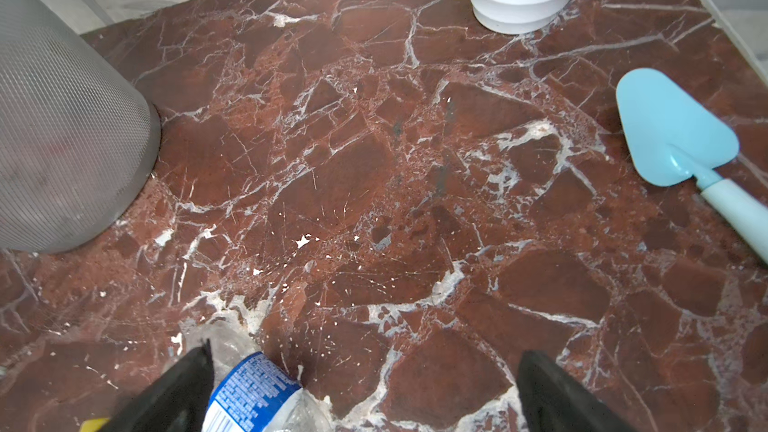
The up/down offset of the bottle from the tool axis, in the gripper frame, is 5.0 inches down.
The side offset from the fingertips to the bottle works out to 1.9 inches to the left.
Looking down the gripper's axis, the fingertips are behind the bottle by 1.9 inches.
